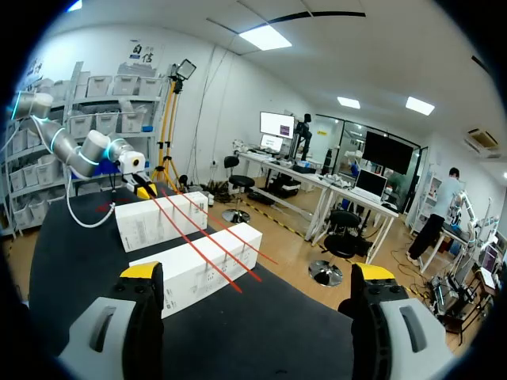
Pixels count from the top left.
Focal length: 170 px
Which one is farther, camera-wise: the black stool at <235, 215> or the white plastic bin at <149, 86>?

The black stool

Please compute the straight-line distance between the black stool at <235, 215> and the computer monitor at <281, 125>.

About 148.4 centimeters

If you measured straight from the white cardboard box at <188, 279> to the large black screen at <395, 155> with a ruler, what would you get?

About 210.7 centimeters

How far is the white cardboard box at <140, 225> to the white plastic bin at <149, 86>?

About 183.8 centimeters

